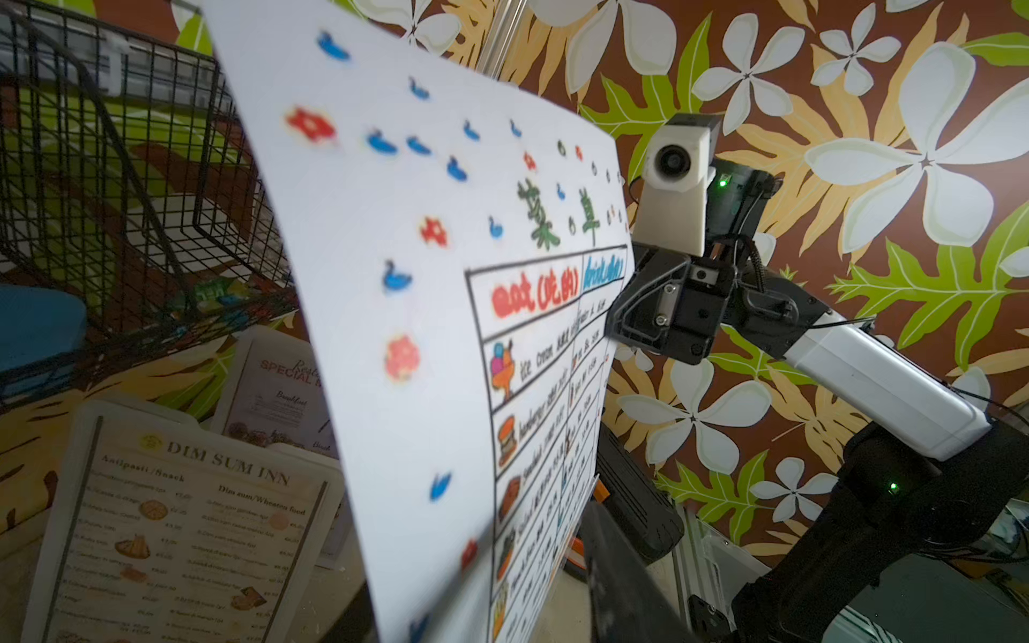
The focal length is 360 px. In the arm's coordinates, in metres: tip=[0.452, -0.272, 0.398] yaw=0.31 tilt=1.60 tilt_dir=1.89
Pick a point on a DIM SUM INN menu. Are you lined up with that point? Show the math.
DIM SUM INN menu: at (191, 518)
Where the gripper would land if it went straight down: (512, 521)
Gap right in the image ≈ -0.144 m
Gap up in the image ≈ 0.110 m
Image right, in the arm's axes = (cos(yaw), sin(yaw)) = (cos(0.31), sin(0.31)) = (0.952, 0.305)
Image up, in the arm's axes = (-sin(yaw), cos(yaw)) = (-0.305, 0.952)
Move = gap right · image right + gap up · image up = -0.144 · (0.952, 0.305) + 0.110 · (-0.305, 0.952) = (-0.171, 0.061) m
Goal = tip + move = (0.452, -0.272) + (-0.171, 0.061) = (0.281, -0.211) m
Length of the move = √((-0.171)² + 0.061²) = 0.182 m
Lined up (within 0.02 m)? 0.182 ≥ 0.02, so no
